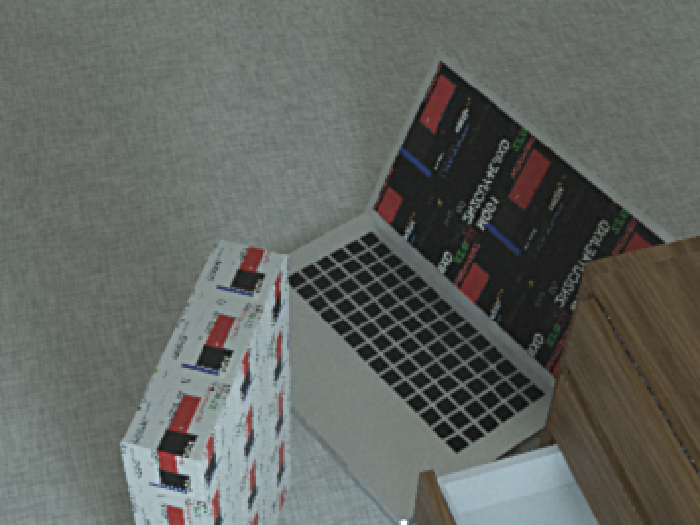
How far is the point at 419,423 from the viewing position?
1162 mm

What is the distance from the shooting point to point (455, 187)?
1254 millimetres

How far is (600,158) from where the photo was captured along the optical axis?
1431 millimetres

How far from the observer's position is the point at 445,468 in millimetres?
1130

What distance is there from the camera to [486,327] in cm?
124.3

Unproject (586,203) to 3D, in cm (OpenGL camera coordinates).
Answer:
(21.5, 5.4, -114.8)

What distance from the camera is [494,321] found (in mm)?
1236

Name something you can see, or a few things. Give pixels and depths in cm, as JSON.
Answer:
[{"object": "box", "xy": [213, 451], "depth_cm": 81.2}]

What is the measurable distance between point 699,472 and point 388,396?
391mm

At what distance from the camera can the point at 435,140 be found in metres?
1.266

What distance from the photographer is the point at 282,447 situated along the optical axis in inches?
41.27

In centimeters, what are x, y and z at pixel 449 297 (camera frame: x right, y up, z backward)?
(9.9, -3.5, -126.7)
